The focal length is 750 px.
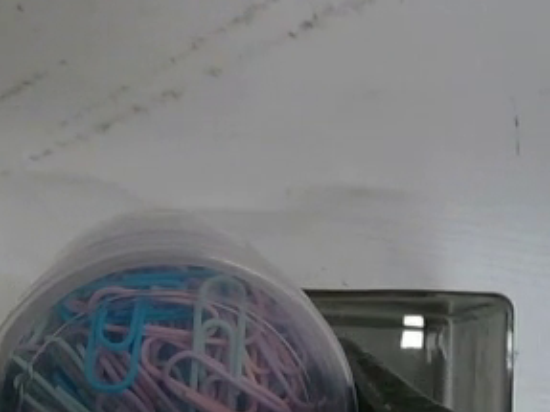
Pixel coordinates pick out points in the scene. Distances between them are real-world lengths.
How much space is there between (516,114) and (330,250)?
9.6cm

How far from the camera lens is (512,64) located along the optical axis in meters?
0.330

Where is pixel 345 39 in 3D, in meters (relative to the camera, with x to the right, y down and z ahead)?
(0.029, -0.070, 0.330)

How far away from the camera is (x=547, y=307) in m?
0.319

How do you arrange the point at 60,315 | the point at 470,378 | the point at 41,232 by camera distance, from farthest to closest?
the point at 41,232, the point at 470,378, the point at 60,315

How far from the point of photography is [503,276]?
1.049 ft

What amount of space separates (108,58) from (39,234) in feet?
0.270

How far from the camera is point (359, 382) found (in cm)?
11.6

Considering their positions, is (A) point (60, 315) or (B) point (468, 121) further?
(B) point (468, 121)

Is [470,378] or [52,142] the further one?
[52,142]

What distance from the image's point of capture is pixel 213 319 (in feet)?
0.369

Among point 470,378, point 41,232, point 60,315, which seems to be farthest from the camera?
point 41,232

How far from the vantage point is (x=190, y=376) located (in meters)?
0.110

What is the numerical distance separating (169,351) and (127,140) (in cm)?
22.4

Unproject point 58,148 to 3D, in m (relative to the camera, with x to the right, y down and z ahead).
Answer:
(-0.094, -0.025, 0.322)

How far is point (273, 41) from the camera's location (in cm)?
32.9

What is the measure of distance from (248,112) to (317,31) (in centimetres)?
4.5

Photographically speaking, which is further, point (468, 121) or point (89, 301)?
point (468, 121)

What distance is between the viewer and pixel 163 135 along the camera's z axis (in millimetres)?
324

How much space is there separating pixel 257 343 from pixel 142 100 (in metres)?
0.229

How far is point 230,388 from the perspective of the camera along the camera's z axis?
111 mm

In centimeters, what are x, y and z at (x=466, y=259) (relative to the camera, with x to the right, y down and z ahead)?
(7.9, 2.3, 32.0)

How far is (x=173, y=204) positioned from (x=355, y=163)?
79 mm
